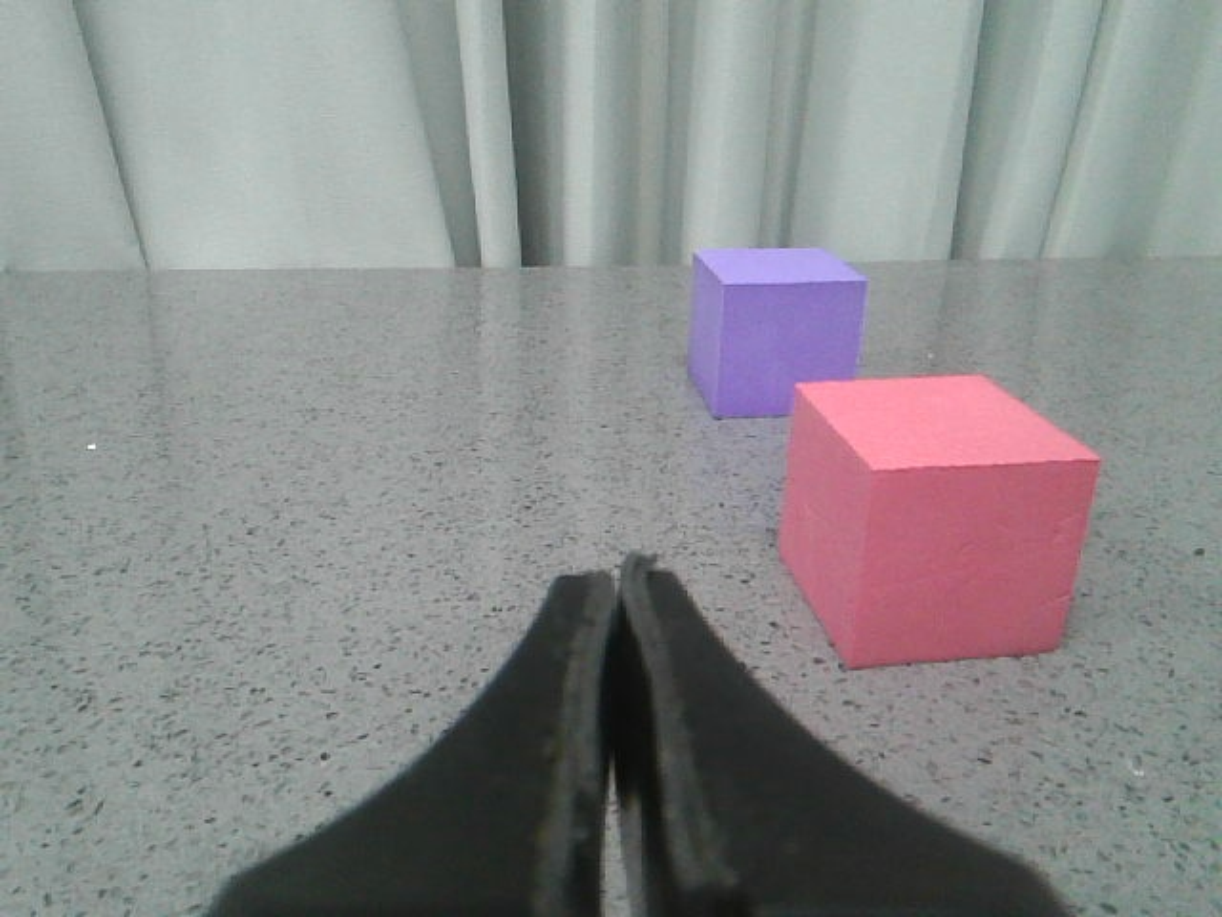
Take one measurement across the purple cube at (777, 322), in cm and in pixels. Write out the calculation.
Real size ~ 7.7 cm
Endpoints: (777, 249), (777, 415)
Apparent size = 415 - 249 = 166 px
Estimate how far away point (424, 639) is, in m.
0.26
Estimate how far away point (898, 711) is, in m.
0.23
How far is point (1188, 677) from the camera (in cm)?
24.6
